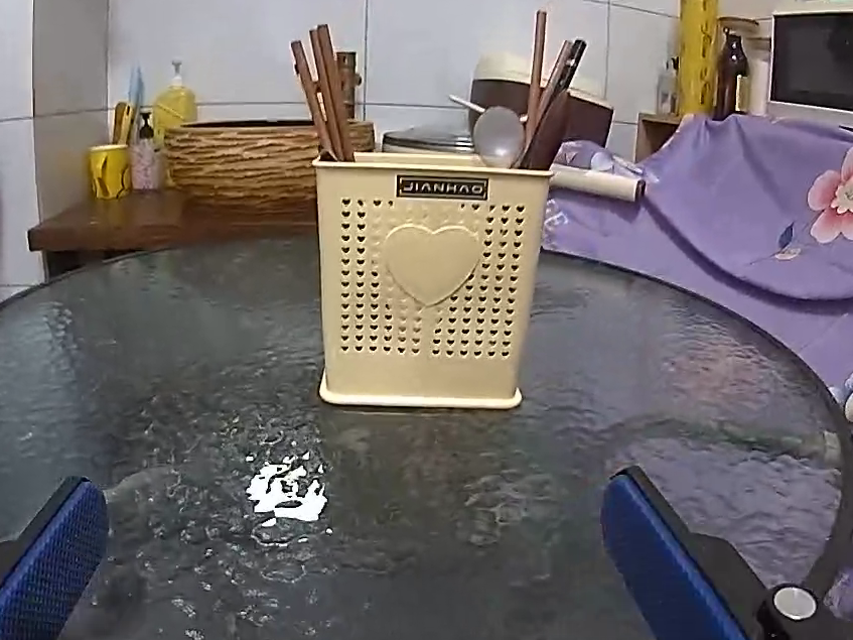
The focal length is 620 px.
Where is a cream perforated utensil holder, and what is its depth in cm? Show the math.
Position in the image: (426, 282)
Opposite edges: (320, 278), (533, 282)
Span in pixels = √((533 - 320)² + (282 - 278)²) = 213 px
Physical span ≈ 13.1 cm
Distance from the camera = focal length × physical span / span in pixels = 620 × 13.1 / 213 = 38.1 cm
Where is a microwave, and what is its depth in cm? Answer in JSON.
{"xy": [850, 58], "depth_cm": 77.2}
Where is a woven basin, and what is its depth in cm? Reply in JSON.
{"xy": [238, 160], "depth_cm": 95.4}
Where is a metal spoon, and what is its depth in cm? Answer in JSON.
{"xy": [498, 133], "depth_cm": 39.8}
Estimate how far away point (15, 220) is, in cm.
96.9
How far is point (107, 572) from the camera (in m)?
0.242
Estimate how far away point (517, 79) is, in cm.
113.7
